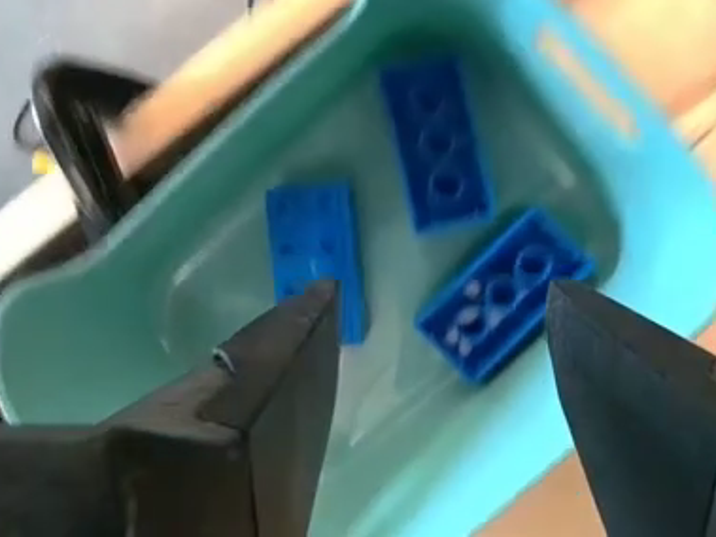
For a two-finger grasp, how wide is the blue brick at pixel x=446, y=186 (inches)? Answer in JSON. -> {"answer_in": 1.2}
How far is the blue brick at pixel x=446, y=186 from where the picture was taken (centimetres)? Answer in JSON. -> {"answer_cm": 23.2}
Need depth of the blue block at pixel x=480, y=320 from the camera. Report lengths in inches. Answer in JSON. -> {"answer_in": 9.2}
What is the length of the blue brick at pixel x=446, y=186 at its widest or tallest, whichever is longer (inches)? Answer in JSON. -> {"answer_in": 2.5}
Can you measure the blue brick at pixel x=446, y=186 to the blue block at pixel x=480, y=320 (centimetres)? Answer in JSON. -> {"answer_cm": 5.3}
